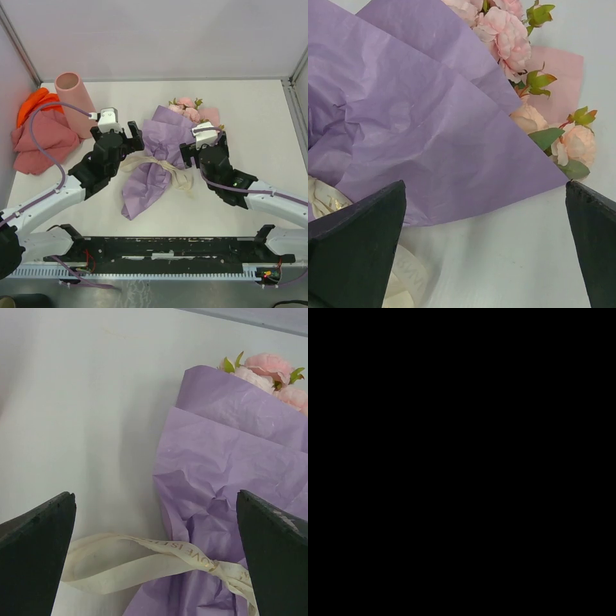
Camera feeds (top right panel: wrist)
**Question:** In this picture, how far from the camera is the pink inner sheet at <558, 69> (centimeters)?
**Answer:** 39.1

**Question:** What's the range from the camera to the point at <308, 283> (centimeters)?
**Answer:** 7.3

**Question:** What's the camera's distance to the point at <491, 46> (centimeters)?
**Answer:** 27.0

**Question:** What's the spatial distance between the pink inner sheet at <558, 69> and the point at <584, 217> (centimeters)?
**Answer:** 32.5

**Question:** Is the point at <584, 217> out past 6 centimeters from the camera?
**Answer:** Yes.

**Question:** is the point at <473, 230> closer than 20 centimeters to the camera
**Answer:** No.

